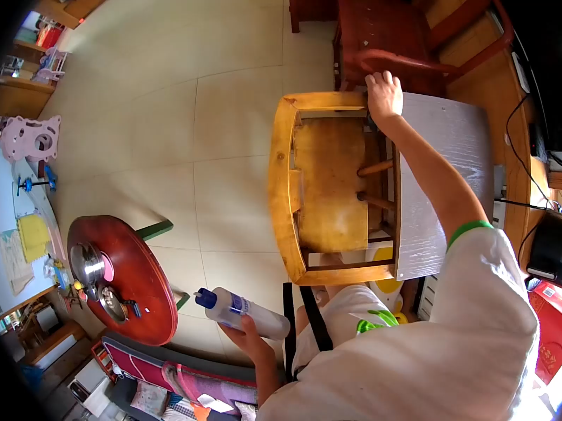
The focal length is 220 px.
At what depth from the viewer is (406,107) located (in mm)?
413

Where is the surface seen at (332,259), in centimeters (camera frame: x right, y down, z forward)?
(18.8, 18.0, 76.2)

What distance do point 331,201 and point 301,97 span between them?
31.4 centimetres

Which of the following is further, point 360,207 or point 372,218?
point 372,218

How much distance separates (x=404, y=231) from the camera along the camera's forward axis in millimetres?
446

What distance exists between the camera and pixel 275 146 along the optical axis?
1.535 feet

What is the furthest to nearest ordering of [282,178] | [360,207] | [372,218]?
[372,218], [360,207], [282,178]

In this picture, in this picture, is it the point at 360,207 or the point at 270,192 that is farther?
the point at 360,207

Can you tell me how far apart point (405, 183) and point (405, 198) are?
34mm

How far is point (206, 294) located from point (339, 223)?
44.8 centimetres

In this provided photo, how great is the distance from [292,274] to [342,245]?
9.03 inches

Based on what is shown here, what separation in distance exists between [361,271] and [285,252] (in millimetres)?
190

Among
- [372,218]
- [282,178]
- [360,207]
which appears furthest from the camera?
[372,218]

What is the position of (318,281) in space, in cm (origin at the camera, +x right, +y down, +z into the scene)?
(9.0, 17.7, 50.8)

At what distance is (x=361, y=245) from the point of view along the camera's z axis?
0.647 meters

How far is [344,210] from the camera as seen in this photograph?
0.632m

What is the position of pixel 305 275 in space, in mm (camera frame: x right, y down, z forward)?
(59, 160, 508)

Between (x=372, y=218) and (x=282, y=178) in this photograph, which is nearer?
(x=282, y=178)

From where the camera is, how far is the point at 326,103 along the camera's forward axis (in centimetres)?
44.1

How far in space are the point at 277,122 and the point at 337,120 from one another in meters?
0.231

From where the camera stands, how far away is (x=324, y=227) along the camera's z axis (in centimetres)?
64.7

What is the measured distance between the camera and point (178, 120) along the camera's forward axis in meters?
1.291

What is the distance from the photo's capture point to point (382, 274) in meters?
0.483
